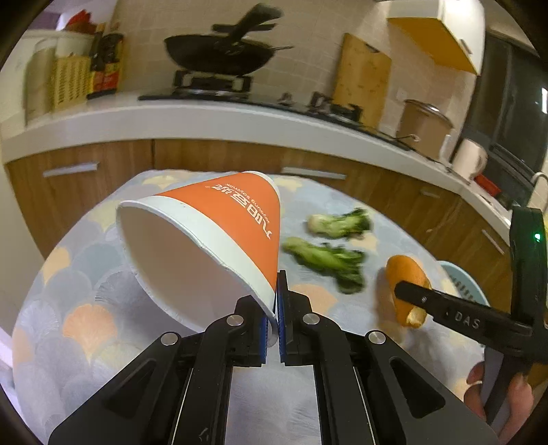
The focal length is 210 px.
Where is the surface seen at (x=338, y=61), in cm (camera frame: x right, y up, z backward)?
(29.4, 75.6, -70.9)

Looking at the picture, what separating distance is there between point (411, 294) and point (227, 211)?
16.9 centimetres

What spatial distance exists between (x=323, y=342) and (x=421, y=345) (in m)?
0.196

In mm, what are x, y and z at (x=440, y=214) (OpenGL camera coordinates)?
(722, 53, -699)

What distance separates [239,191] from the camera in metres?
0.116

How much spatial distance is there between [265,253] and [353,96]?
0.999 m

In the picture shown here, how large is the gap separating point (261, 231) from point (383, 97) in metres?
1.134

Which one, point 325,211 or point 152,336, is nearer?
point 152,336

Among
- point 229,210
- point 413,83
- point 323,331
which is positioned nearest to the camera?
point 323,331

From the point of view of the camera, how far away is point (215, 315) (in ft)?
0.423

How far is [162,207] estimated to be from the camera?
0.073m

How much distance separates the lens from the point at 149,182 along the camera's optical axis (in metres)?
0.246

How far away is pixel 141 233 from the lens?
0.104 metres

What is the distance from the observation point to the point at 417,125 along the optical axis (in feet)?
2.227

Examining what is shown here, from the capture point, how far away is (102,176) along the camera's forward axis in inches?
10.42

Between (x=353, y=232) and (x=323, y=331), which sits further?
(x=353, y=232)

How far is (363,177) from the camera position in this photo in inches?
17.57
